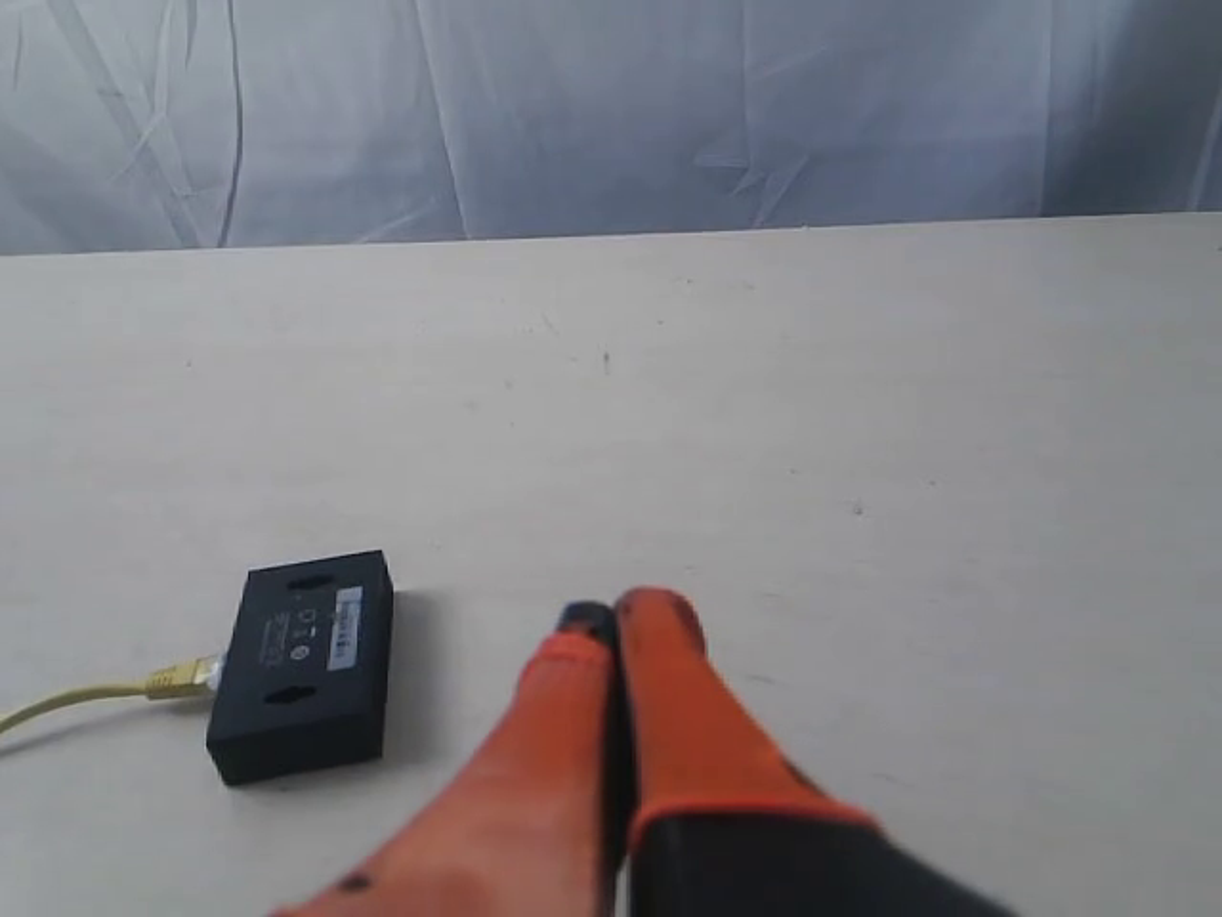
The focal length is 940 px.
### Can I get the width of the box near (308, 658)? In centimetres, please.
5.7 cm

